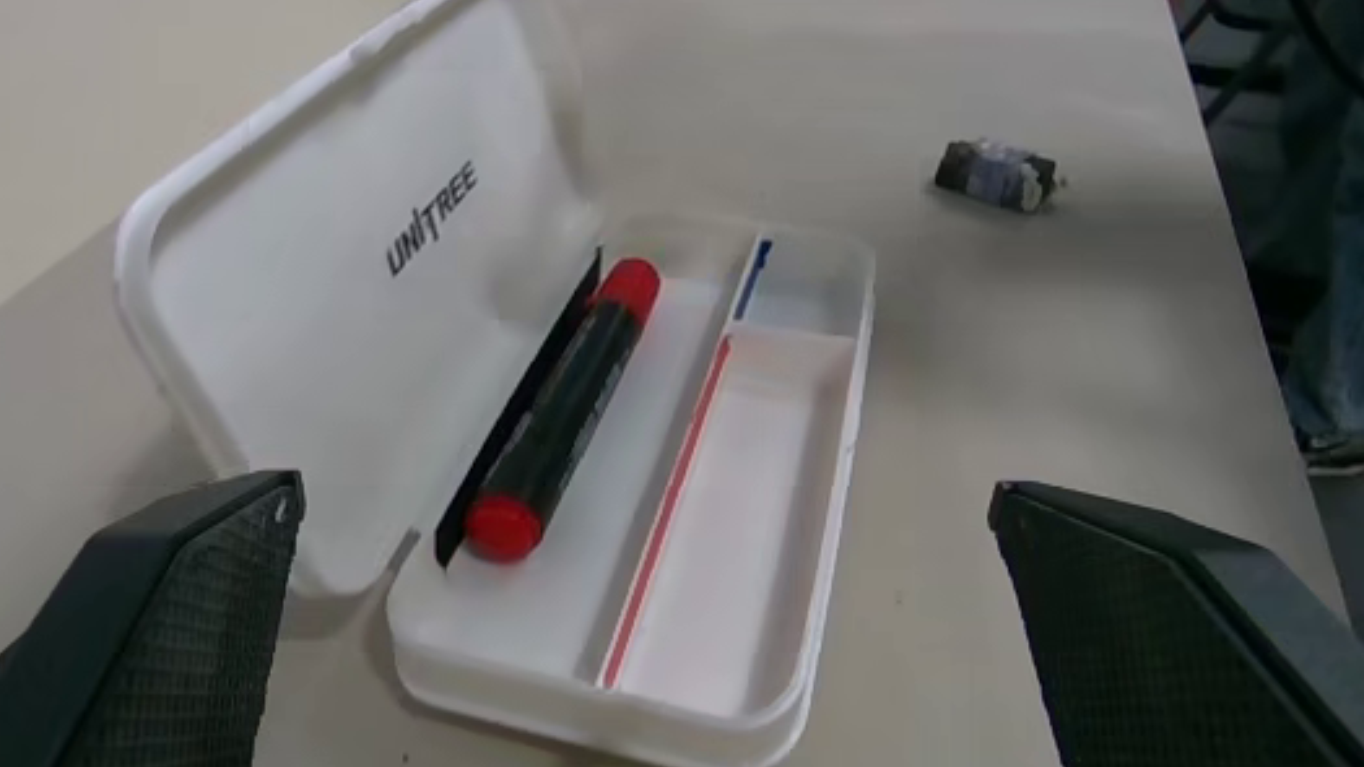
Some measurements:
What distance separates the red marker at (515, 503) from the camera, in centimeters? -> 22 cm
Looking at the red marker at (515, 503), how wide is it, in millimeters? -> 16 mm
